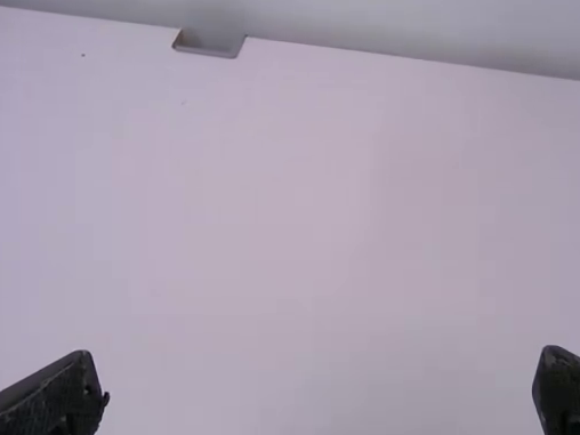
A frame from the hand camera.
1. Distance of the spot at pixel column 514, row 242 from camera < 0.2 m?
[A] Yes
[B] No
B
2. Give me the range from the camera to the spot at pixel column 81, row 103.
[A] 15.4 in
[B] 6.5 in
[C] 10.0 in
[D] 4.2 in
A
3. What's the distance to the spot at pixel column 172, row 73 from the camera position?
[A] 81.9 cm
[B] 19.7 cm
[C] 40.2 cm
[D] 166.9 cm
C
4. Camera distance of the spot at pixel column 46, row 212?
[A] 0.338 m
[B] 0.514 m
A
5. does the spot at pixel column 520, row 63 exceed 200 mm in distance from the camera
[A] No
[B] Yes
B
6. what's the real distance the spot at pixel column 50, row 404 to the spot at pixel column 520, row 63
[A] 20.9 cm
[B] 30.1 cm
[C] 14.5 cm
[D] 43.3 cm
D
